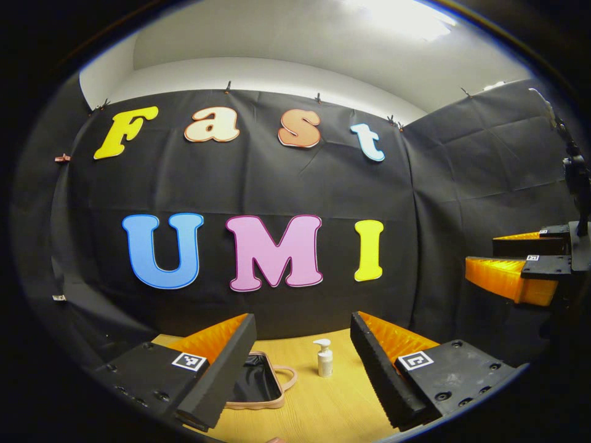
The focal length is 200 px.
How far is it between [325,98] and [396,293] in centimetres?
136.6

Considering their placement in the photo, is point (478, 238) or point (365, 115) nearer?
point (478, 238)

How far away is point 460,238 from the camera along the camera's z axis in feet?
2.449

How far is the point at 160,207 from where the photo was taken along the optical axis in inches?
25.19

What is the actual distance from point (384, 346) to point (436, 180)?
119.2cm

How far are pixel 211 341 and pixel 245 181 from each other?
70.9cm

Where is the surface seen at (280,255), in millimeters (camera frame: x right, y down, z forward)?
(-57, 140, 725)

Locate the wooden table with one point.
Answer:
(329, 406)

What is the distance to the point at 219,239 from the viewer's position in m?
0.687

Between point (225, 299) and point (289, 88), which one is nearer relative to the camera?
point (225, 299)

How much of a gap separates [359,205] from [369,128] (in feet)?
2.102

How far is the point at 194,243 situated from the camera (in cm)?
66.4

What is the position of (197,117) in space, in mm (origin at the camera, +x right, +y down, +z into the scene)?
(-463, -547, 728)

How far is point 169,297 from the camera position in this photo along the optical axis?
2.082 feet

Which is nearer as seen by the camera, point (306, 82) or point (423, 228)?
point (423, 228)

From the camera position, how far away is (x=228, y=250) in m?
0.690

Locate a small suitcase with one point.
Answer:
(257, 384)

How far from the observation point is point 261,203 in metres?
0.739

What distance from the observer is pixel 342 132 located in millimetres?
979

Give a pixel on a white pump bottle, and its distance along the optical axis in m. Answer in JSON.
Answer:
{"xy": [325, 358], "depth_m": 0.440}
